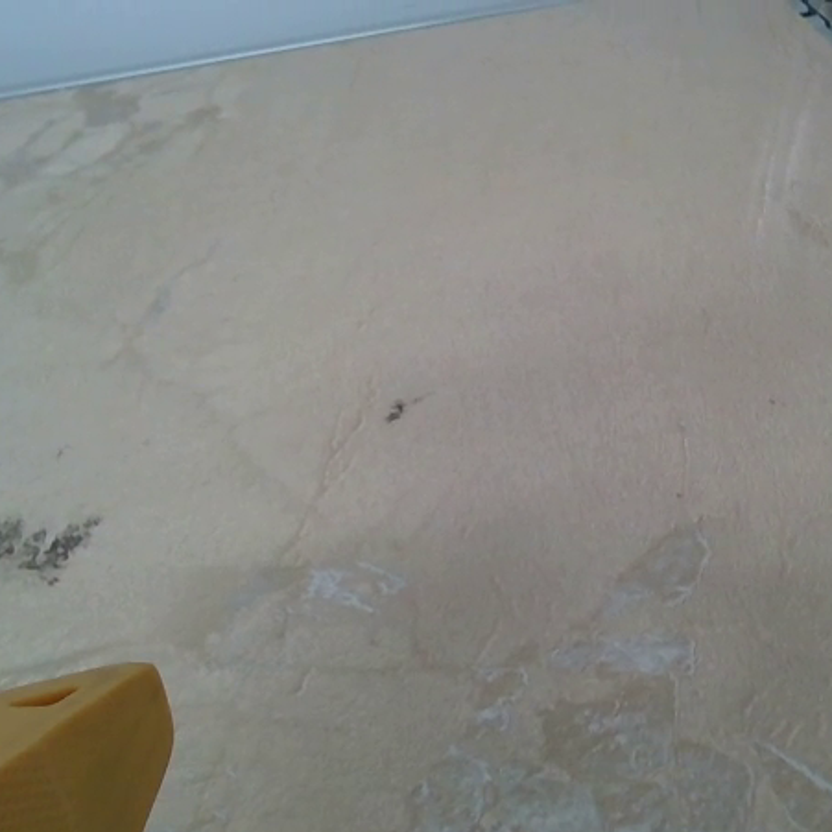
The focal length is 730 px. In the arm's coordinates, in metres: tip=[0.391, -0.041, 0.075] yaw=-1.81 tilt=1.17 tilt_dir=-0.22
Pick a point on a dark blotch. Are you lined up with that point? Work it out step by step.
Dark blotch: at (35, 543)
Spot straight below the gripper: (549, 816)
Offset right in the picture ≈ -0.134 m
Offset up in the picture ≈ 0.065 m
Picture right, in the arm's axes = (cos(yaw), sin(yaw)) = (cos(-1.81), sin(-1.81)) = (-0.237, -0.972)
Picture up, in the arm's axes = (-sin(yaw), cos(yaw)) = (0.972, -0.237)
Move = offset right × picture right + offset up × picture up = -0.134 × (-0.237, -0.972) + 0.065 × (0.972, -0.237) = (0.095, 0.115) m
Goal = tip + move = (0.391, -0.041) + (0.095, 0.115) = (0.486, 0.074) m
Distance to move = √(0.095² + 0.115²) = 0.149 m
Lined up (within 0.02 m)? 0.149 ≥ 0.02, so no
